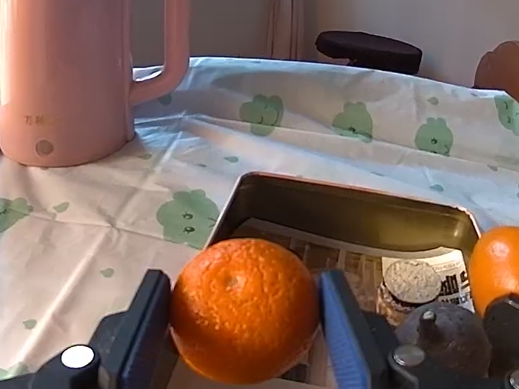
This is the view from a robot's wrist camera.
**If a box is put right beside the small orange located at x=245, y=307 on its right-hand side in the picture, is it horizontally closer to the pink kettle located at x=66, y=88 than the small orange located at x=245, y=307 is?**
no

**If the small orange located at x=245, y=307 stays put and the pink kettle located at x=66, y=88 is nudged so they separate, which way is the pink kettle located at x=66, y=88 nudged, left or right, as the camera sees it?**
left

**Which one would leave less free room on a small plate if set down on it, the small orange located at x=245, y=307 or the pink kettle located at x=66, y=88?**
the pink kettle

